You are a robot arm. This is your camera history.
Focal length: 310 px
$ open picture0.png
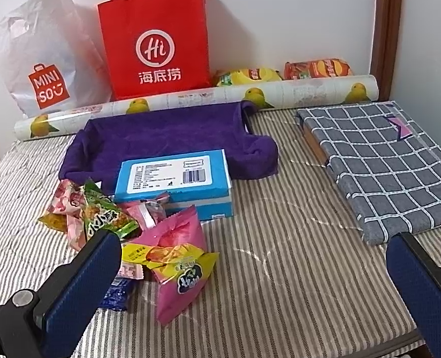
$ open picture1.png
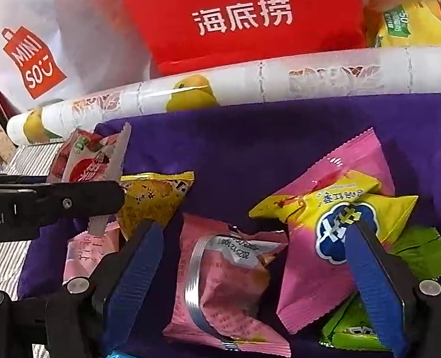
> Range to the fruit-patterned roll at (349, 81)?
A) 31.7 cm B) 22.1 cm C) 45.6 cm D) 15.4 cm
B
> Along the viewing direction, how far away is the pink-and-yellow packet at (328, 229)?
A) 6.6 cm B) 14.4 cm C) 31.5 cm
B
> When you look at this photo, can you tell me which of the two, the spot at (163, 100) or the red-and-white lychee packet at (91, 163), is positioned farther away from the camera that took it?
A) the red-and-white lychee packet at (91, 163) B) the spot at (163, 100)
B
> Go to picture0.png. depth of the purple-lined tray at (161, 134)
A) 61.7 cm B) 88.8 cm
A
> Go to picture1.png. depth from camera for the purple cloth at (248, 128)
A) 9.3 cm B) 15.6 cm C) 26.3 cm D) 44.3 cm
C
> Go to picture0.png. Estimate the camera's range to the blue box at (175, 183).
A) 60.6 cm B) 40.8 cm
B
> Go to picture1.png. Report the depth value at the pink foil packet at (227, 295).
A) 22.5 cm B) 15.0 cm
B
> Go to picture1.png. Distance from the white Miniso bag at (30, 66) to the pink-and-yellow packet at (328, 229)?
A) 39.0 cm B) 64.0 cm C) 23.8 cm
A
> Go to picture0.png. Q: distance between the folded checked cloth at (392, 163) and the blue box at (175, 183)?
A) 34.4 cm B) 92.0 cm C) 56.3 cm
A
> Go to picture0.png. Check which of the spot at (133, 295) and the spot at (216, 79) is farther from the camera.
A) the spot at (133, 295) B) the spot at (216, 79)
B
